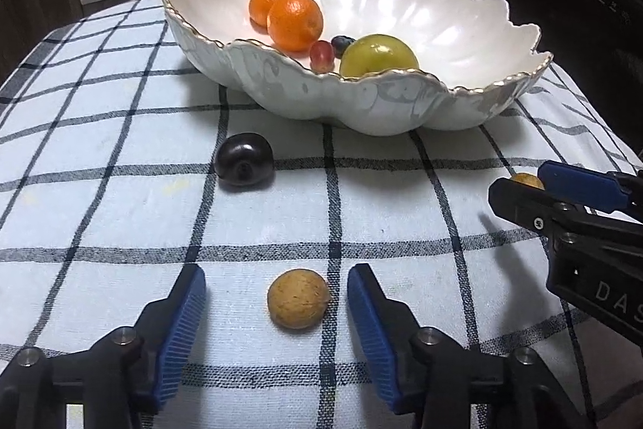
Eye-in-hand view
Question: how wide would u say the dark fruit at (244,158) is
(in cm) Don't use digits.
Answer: Three centimetres.

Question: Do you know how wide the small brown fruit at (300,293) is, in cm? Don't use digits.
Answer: Two centimetres.

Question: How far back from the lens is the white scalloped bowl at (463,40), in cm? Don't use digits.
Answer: Twenty-five centimetres.

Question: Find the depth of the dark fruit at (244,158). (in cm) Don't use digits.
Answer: Sixteen centimetres.

